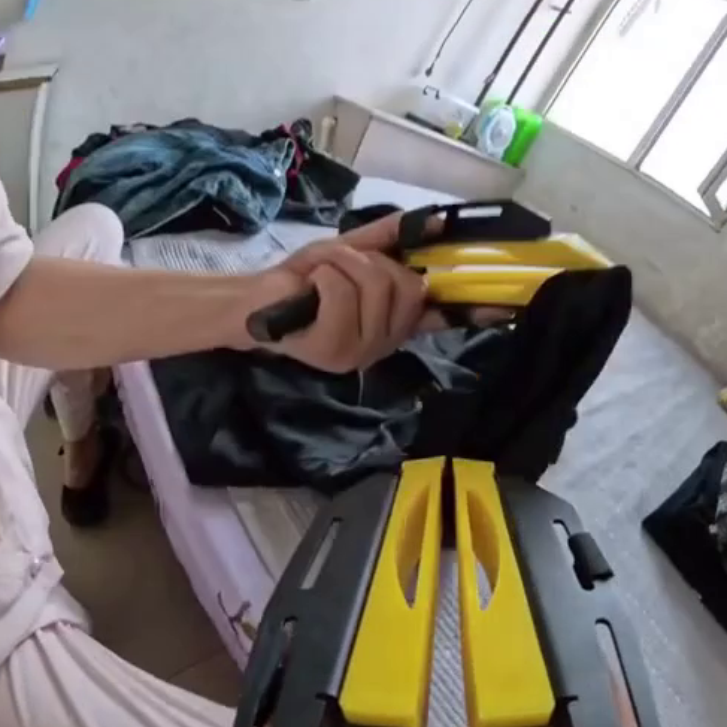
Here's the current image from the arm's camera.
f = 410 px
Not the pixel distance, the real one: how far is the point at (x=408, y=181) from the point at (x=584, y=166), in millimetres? ~1235 millimetres
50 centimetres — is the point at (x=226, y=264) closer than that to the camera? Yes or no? No
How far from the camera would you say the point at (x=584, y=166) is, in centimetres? ~243.9 centimetres
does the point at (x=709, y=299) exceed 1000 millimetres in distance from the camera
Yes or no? Yes
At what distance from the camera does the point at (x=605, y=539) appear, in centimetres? ~54.1 centimetres
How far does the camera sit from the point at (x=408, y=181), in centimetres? ~229.9 centimetres
